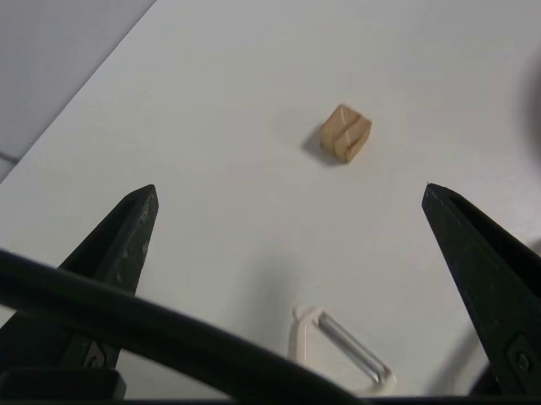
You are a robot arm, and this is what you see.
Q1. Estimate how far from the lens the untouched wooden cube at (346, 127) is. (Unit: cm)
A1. Roughly 23.6 cm.

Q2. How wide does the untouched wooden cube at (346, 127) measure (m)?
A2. I'd put it at 0.029 m.

